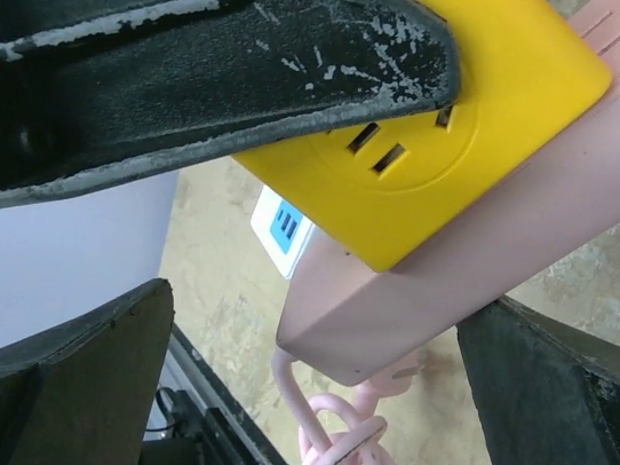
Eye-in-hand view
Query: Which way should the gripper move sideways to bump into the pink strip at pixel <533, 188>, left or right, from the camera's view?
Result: Right
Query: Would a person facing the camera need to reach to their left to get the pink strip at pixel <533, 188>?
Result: Yes
